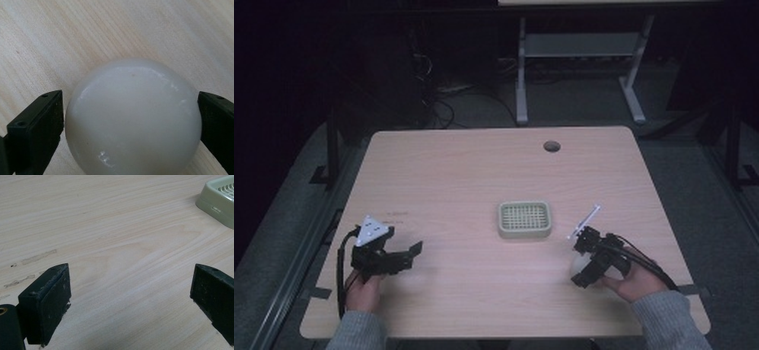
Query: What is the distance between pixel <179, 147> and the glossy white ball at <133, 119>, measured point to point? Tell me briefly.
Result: roughly 22 mm
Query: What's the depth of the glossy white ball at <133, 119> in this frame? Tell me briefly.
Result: 79 mm.
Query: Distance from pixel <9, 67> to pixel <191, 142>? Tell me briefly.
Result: Best guess: 113 mm.
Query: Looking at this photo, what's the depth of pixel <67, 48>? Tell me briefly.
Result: 111 mm, roughly.
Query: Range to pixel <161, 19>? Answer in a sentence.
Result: I'd say 110 mm.
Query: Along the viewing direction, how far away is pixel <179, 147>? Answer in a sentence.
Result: It's 72 mm away.
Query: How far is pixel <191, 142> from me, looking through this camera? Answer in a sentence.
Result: It's roughly 74 mm from the lens.
